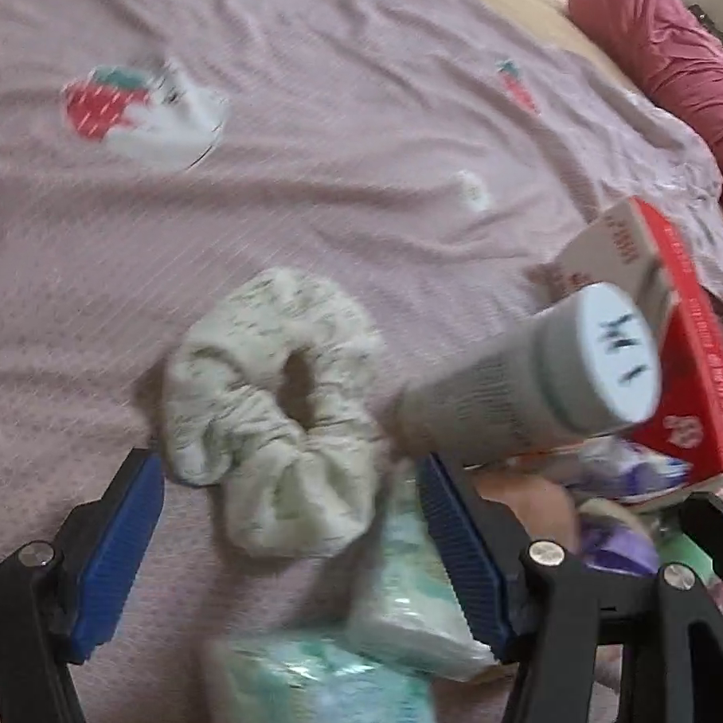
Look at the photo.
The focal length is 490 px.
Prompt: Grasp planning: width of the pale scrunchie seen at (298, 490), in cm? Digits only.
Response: 7.5

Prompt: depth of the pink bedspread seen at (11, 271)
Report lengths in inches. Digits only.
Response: 6.5

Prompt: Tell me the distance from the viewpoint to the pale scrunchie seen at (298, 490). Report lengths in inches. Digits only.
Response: 6.0

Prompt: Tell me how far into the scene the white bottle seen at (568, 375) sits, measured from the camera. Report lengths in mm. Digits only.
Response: 132

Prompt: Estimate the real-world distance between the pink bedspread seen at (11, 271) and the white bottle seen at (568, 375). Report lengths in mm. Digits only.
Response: 200

